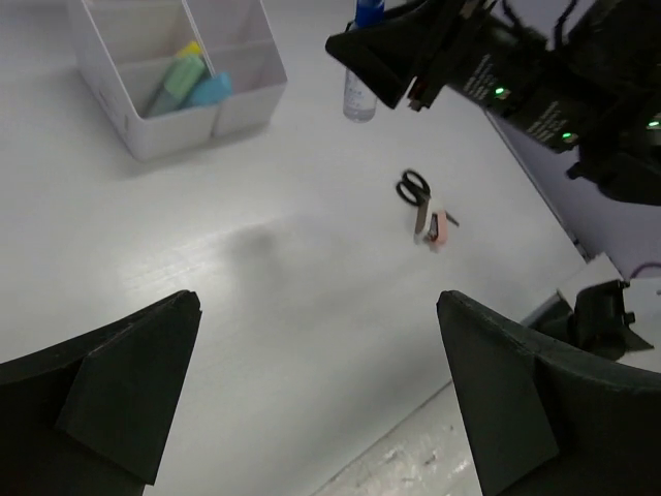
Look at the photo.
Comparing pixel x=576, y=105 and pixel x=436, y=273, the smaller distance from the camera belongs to pixel x=576, y=105.
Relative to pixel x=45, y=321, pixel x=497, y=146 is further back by 41.4 centimeters.
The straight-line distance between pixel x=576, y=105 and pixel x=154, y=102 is 39.6 centimeters.
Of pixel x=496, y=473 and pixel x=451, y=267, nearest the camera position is pixel x=496, y=473.
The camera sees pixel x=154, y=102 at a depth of 42.9 centimeters.
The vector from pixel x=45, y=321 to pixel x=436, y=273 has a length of 44.8 centimeters.
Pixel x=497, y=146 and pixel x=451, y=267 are 31.7 centimeters apart.
